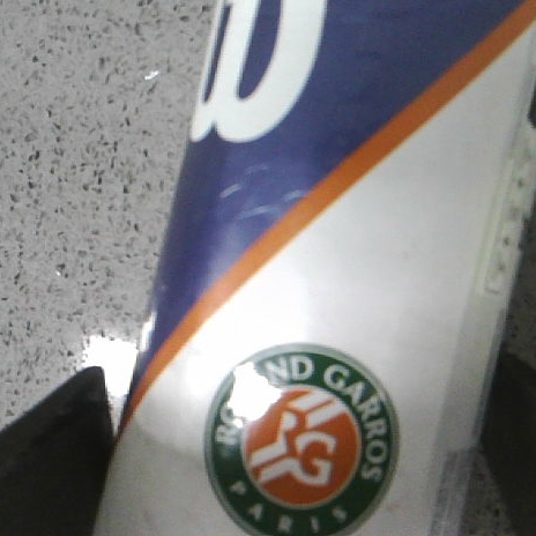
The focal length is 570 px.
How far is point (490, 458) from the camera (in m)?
0.11
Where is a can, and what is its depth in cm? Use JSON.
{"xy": [371, 126], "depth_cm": 8.7}
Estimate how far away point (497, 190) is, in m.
0.09
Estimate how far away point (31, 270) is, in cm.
17.6
